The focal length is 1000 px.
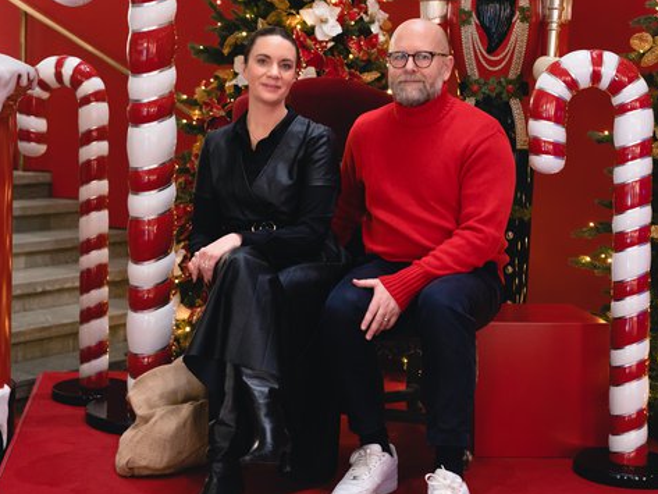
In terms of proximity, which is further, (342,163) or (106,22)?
(106,22)

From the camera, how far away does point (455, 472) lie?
2598 millimetres

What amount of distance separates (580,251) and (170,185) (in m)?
2.40

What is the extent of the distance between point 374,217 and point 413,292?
1.33 ft

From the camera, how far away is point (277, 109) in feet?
9.87

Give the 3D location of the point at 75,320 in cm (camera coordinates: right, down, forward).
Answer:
(-128, 37, 504)

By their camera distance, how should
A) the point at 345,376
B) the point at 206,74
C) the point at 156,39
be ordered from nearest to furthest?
the point at 345,376 → the point at 156,39 → the point at 206,74

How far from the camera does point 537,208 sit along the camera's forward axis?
5.03 m

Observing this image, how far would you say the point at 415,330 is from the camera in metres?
2.88

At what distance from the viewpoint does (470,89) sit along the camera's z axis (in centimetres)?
397

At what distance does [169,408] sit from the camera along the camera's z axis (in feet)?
9.51

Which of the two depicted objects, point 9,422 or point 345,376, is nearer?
point 345,376

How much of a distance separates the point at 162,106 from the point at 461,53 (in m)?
1.31

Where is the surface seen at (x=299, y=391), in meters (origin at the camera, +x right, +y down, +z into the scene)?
(-0.08, 0.42, 2.85)

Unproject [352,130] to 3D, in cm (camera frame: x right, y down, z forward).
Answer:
(8, -37, 321)

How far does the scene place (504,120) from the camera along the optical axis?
392 centimetres

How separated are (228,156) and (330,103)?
689mm

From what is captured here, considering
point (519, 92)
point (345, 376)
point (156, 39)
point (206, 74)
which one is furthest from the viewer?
point (206, 74)

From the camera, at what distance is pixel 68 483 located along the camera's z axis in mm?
2809

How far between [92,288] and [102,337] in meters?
0.20

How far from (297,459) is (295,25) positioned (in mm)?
2245

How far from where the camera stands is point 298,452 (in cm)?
284

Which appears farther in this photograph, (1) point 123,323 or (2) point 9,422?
(1) point 123,323
